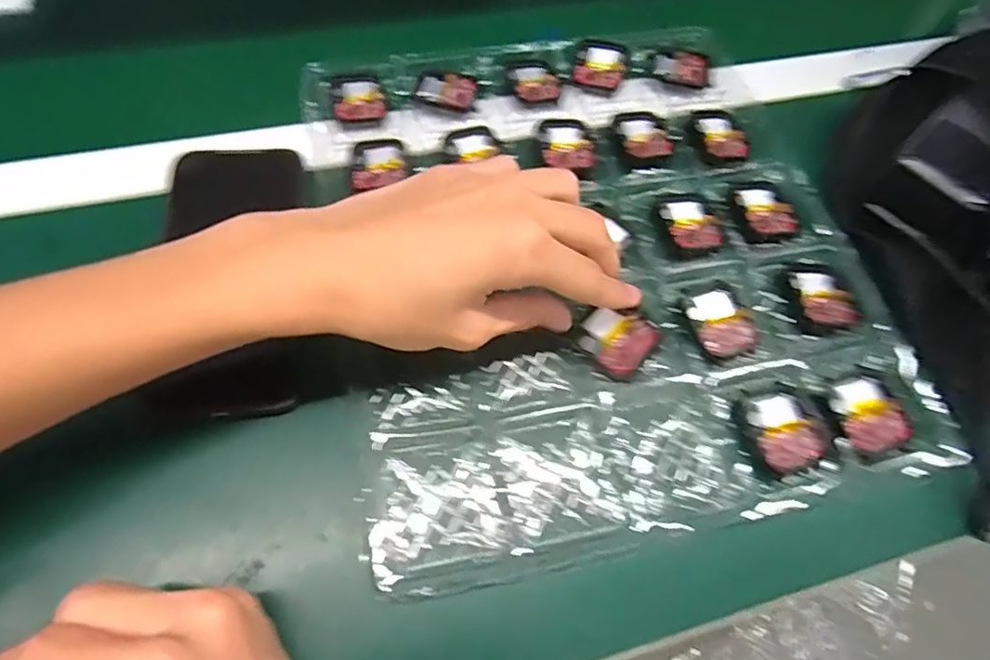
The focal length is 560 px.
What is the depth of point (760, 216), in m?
0.359
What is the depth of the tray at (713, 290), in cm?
34.1
